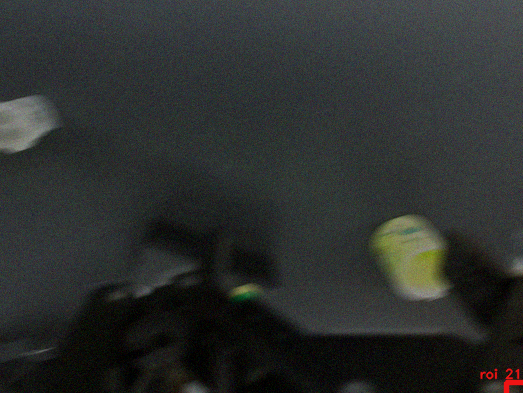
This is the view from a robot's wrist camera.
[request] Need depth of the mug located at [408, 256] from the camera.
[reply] 54.0 centimetres
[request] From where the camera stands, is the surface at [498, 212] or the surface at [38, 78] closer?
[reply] The surface at [38, 78]
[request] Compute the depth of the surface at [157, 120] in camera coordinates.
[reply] 53.9 centimetres
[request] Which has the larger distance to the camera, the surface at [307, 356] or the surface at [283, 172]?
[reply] The surface at [283, 172]
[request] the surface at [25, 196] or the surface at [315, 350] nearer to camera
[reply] The surface at [315, 350]
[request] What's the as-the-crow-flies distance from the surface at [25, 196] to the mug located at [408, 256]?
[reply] 54.1 centimetres
